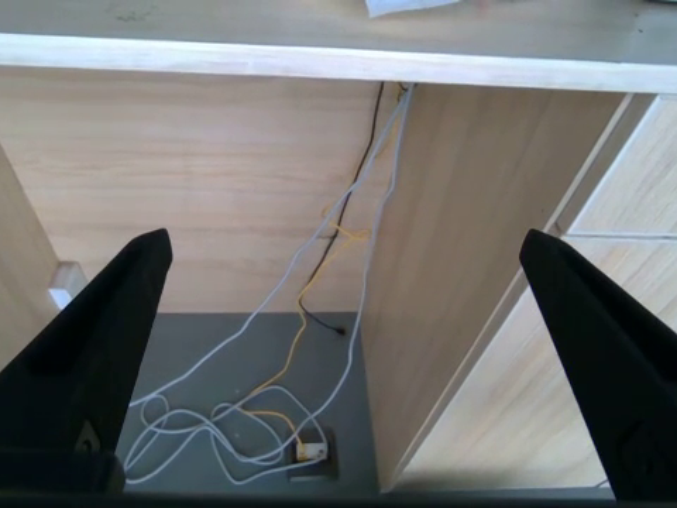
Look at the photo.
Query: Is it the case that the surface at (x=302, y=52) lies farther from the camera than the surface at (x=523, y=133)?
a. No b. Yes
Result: a. No
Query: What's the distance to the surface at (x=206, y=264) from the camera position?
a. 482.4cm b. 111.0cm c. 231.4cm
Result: b. 111.0cm
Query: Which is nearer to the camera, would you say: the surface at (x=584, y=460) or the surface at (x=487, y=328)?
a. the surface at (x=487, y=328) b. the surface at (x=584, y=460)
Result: a. the surface at (x=487, y=328)
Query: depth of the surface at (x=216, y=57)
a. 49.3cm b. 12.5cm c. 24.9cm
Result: c. 24.9cm
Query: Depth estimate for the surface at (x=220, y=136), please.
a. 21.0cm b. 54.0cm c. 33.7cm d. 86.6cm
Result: d. 86.6cm
